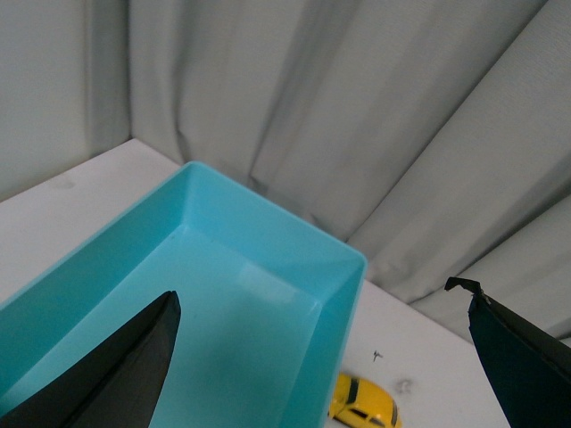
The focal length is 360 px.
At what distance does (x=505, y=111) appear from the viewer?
0.301m

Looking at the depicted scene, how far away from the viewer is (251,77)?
36.9 centimetres

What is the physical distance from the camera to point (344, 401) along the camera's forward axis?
35.1 centimetres

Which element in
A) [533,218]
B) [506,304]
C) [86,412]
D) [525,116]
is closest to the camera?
[86,412]

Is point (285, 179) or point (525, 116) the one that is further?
point (285, 179)

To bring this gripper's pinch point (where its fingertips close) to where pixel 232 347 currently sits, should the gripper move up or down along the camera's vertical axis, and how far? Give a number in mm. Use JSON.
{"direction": "down", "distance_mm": 114}

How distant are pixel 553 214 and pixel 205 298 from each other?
0.368m

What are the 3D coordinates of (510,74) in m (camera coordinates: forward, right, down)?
(0.282, 0.181, -0.116)

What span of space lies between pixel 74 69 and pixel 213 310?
0.308 metres

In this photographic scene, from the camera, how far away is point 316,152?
1.316ft

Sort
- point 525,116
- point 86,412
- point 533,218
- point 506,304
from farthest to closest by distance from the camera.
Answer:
point 506,304 > point 533,218 > point 525,116 > point 86,412

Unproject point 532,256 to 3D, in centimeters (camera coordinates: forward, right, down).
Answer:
(37.4, 26.2, 3.9)

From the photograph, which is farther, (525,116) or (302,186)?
(302,186)

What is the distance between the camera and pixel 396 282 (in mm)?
495

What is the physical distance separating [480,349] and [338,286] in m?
0.339

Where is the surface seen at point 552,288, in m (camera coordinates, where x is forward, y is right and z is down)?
(0.391, 0.296, 0.077)

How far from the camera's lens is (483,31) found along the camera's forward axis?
11.12 inches

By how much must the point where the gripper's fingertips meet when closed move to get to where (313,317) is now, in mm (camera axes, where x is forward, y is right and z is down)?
(338, 26, 101)

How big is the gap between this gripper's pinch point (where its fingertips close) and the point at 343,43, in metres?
0.282

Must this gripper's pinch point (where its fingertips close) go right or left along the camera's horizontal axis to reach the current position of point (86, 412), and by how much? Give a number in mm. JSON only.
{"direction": "left", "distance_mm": 43}

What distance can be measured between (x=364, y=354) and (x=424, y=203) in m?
0.196

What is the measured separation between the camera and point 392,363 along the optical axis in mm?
439

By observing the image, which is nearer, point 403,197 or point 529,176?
point 529,176

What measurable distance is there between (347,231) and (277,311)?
13.7 cm

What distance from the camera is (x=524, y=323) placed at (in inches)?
3.28

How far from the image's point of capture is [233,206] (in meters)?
0.415

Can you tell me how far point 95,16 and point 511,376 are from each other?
456mm
